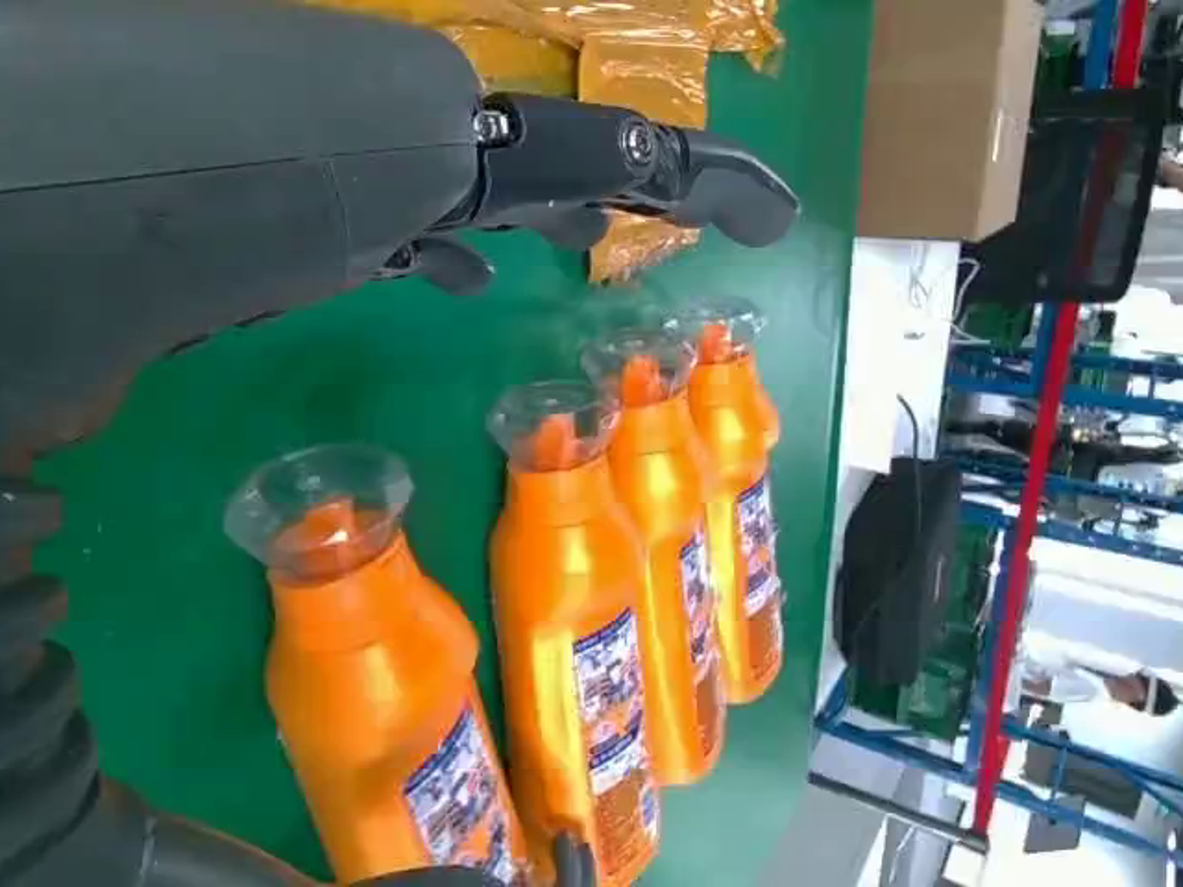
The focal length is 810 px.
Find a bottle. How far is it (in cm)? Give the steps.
Pixel: (370, 688)
Edges: (271, 702), (475, 651)
Apparent size = sqrt((475 - 271)^2 + (702 - 651)^2) = 210 px
Actual size ≈ 7.5 cm
Distance from the camera = focal length * actual size / apparent size = 810 * 7.5 / 210 = 28.9 cm
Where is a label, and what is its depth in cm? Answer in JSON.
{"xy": [451, 793], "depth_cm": 30.3}
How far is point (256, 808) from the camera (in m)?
0.309
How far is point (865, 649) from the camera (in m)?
1.030
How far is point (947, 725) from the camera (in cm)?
274.7
